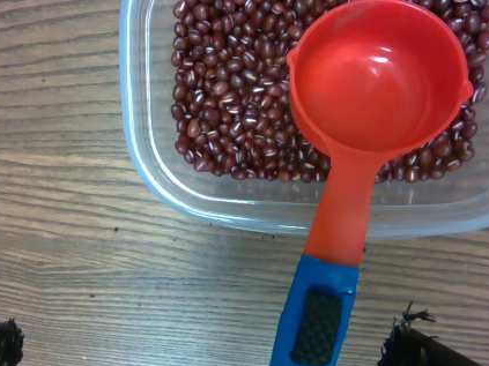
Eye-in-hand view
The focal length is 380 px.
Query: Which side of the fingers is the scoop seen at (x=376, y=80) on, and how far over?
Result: 2.8 inches to the right
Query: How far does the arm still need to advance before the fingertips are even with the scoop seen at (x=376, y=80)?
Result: approximately 3.7 inches
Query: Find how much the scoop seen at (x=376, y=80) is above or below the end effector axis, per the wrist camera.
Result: 2.1 inches up
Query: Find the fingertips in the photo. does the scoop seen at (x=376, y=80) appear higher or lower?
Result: higher
